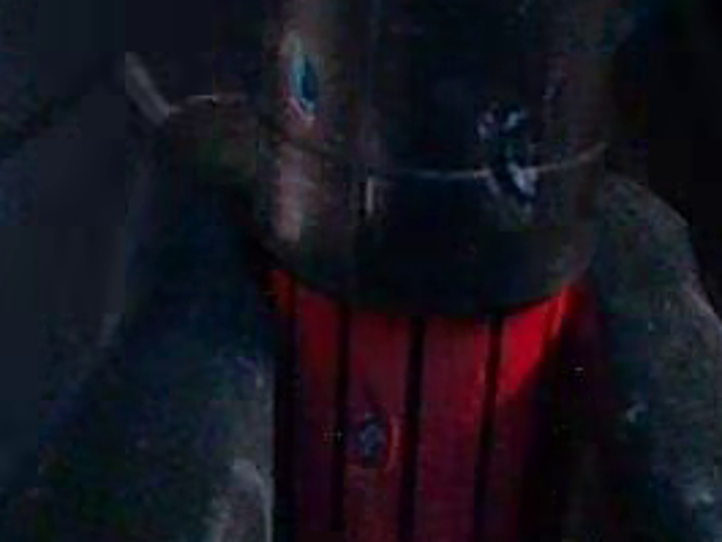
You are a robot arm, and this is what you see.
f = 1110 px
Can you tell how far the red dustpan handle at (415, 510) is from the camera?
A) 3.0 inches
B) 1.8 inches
A
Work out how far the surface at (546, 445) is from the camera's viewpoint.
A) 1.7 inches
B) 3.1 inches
B
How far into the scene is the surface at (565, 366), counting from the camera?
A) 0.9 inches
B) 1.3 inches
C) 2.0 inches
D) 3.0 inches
D
